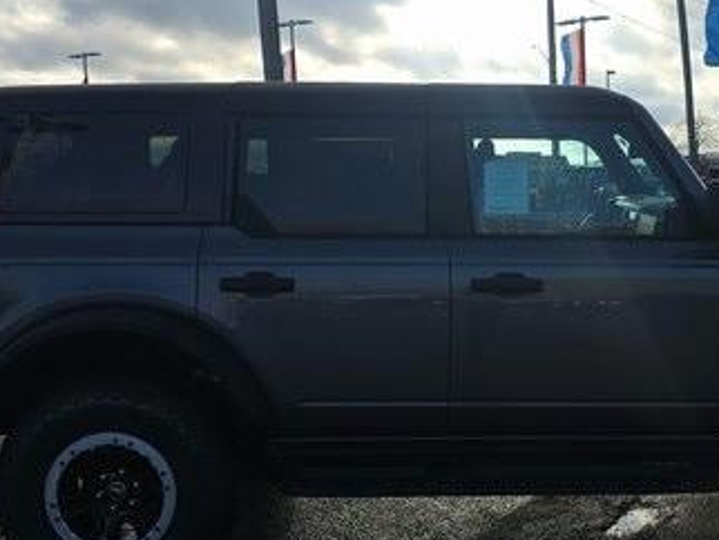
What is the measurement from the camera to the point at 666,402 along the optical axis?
4.06 m

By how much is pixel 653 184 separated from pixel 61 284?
2277 mm

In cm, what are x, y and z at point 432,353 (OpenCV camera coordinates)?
(28, 32, 410)

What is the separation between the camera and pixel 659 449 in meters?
4.09

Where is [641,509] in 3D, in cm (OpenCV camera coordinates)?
(136, 115, 514)

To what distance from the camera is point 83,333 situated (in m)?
4.22

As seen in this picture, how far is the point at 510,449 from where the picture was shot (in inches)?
164

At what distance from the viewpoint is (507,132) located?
165 inches

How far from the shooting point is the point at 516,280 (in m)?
4.04

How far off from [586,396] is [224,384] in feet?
4.48

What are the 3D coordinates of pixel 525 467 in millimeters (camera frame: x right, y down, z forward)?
(637, 755, 4134)

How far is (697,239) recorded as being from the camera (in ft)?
13.3

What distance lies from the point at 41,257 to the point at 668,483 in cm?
252

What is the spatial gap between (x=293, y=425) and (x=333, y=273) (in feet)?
2.01

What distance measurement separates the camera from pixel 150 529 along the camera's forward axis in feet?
14.0

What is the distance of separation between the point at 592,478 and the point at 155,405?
1675mm

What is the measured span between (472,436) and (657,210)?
1128 millimetres

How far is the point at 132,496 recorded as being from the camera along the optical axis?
4.30m
